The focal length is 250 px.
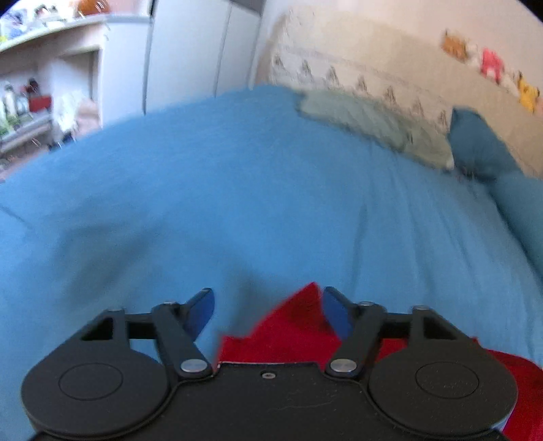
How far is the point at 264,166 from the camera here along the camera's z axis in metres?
0.444

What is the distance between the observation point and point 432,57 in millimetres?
841

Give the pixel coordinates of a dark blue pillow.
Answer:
(479, 146)

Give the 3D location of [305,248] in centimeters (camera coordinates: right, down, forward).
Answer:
(4.5, 1.1, 30.0)

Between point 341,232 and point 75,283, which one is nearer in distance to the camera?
point 75,283

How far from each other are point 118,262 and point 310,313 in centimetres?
19.2

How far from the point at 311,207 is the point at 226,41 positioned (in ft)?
3.683

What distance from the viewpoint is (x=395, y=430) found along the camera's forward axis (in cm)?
3.7

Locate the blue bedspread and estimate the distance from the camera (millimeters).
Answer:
(238, 190), 363 millimeters

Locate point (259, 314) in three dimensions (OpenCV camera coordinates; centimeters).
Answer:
(-0.8, 6.8, 21.9)

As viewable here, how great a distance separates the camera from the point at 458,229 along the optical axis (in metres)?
0.441

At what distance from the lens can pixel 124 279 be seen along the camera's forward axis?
0.210 meters

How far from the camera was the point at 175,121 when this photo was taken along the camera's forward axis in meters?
0.518

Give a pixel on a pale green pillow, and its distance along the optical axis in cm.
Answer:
(373, 126), 82.3 cm

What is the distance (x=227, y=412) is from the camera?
46 millimetres

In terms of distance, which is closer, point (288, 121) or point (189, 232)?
point (189, 232)

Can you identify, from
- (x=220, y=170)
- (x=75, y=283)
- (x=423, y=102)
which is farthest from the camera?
(x=423, y=102)

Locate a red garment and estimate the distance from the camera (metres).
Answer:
(292, 326), 0.202 metres

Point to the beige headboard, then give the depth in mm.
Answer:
(390, 68), 960 mm

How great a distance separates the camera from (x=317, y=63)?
3.547 ft

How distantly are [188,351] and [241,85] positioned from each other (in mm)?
1576

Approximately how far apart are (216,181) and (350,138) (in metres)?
0.570
